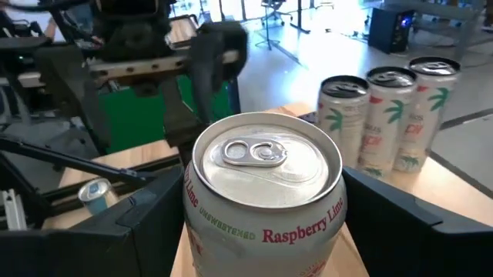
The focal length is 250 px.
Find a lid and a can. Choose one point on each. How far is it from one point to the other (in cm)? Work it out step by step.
Lid: at (266, 166), depth: about 8.5 cm
Can: at (343, 95), depth: about 27.2 cm
Offset across the image: about 11.4 cm
Depth offset = 27.2 - 8.5 = 18.7 cm
Straight-line distance = sqrt(offset across the image^2 + depth offset^2) = sqrt(11.4^2 + 18.7^2) = 21.9 cm
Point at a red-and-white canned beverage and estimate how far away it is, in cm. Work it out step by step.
Location: (264, 188)
Opposite edges: (184, 194), (345, 194)
Apparent size = 345 - 184 = 161 px
True size: about 5.6 cm
Depth = focal length * true size / apparent size = 250 * 5.6 / 161 = 8.7 cm
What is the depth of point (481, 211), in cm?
30.6
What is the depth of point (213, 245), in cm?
8.0
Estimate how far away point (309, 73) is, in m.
3.06
